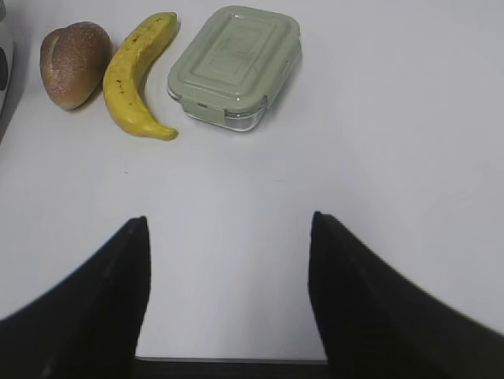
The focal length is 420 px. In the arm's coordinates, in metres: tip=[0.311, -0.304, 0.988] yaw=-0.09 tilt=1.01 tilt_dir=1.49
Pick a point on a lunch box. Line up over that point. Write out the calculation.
Lunch box: pixel (236, 64)
Where the gripper would land: (228, 364)
Error right in the picture ≈ 0.011 m
Error up in the picture ≈ 0.257 m
Picture right, in the arm's axes = (cos(yaw), sin(yaw)) = (cos(-0.09), sin(-0.09)) = (0.996, -0.090)
Picture up, in the arm's axes = (-sin(yaw), cos(yaw)) = (0.090, 0.996)
Move = error right × picture right + error up × picture up = 0.011 × (0.996, -0.090) + 0.257 × (0.090, 0.996) = (0.034, 0.255) m
Goal = tip + move = (0.311, -0.304) + (0.034, 0.255) = (0.345, -0.049) m
Distance to move = √(0.034² + 0.255²) = 0.257 m
Lined up to begin with (within 0.02 m)? 0.257 ≥ 0.02, so no
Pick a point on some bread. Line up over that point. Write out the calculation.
Bread: pixel (73, 62)
Where the gripper would land: (228, 364)
Error right in the picture ≈ -0.159 m
Error up in the picture ≈ 0.287 m
Picture right, in the arm's axes = (cos(yaw), sin(yaw)) = (cos(-0.09), sin(-0.09)) = (0.996, -0.090)
Picture up, in the arm's axes = (-sin(yaw), cos(yaw)) = (0.090, 0.996)
Move = error right × picture right + error up × picture up = -0.159 × (0.996, -0.090) + 0.287 × (0.090, 0.996) = (-0.133, 0.300) m
Goal = tip + move = (0.311, -0.304) + (-0.133, 0.300) = (0.178, -0.004) m
Distance to move = √((-0.133)² + 0.300²) = 0.328 m
Lined up to begin with (within 0.02 m)? 0.328 ≥ 0.02, so no
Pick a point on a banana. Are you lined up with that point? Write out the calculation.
Banana: pixel (138, 75)
Where the gripper would land: (228, 364)
Error right in the picture ≈ -0.097 m
Error up in the picture ≈ 0.294 m
Picture right, in the arm's axes = (cos(yaw), sin(yaw)) = (cos(-0.09), sin(-0.09)) = (0.996, -0.090)
Picture up, in the arm's axes = (-sin(yaw), cos(yaw)) = (0.090, 0.996)
Move = error right × picture right + error up × picture up = -0.097 × (0.996, -0.090) + 0.294 × (0.090, 0.996) = (-0.070, 0.302) m
Goal = tip + move = (0.311, -0.304) + (-0.070, 0.302) = (0.241, -0.002) m
Distance to move = √((-0.070)² + 0.302²) = 0.310 m
Lined up (within 0.02 m)? 0.310 ≥ 0.02, so no
